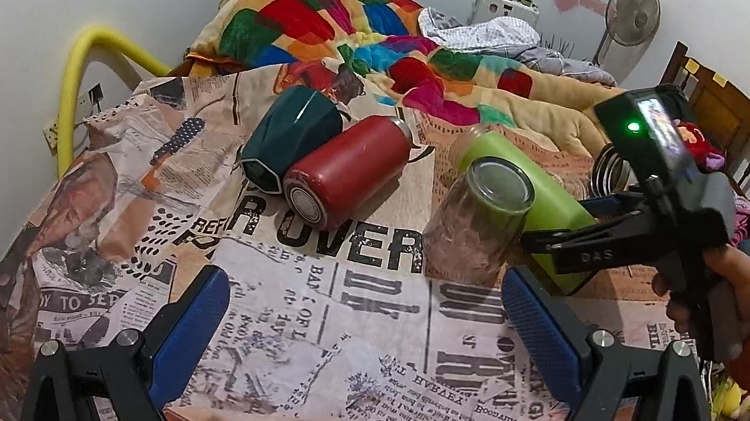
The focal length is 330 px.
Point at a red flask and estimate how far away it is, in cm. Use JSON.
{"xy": [327, 185], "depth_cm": 23.3}
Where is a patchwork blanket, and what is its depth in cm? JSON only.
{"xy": [292, 19], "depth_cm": 62.7}
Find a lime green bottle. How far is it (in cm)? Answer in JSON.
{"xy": [555, 209], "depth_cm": 23.6}
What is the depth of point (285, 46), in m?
0.58
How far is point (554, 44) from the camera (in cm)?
182.6
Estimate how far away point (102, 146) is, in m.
0.37
